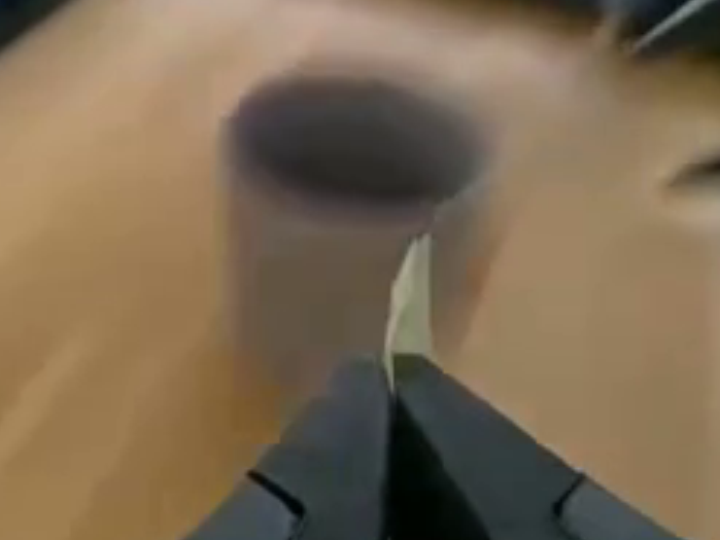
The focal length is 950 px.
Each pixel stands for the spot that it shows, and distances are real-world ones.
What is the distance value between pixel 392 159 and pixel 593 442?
0.129 metres

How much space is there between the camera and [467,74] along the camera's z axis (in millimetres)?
562

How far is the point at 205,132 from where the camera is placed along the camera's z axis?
1.580ft

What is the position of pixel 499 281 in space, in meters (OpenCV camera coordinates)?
(0.060, 0.005, 0.425)

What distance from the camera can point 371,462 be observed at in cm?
7.8

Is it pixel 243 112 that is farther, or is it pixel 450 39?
pixel 450 39

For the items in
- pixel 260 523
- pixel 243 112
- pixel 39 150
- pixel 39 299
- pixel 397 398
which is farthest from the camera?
pixel 39 150

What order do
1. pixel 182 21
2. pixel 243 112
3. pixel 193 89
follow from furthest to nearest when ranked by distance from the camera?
pixel 182 21
pixel 193 89
pixel 243 112

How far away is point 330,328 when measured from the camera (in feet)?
1.048

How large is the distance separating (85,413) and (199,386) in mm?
43

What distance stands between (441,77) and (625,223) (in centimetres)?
14.7

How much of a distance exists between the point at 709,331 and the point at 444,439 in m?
0.364

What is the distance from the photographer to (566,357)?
1.294 ft

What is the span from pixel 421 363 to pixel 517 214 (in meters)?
0.366

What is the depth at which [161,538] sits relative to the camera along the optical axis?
12.01 inches

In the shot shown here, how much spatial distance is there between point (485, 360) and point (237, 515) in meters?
0.324

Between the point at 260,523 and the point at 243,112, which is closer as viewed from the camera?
the point at 260,523

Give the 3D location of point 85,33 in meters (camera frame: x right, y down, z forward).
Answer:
(-0.163, -0.140, 0.541)

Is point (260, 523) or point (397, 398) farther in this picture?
point (397, 398)

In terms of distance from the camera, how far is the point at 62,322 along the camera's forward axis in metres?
0.369

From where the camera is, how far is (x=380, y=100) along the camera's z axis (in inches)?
13.63

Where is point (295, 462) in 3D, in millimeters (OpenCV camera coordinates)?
(-5, 15, 77)

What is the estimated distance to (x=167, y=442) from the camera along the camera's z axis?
33.3 centimetres
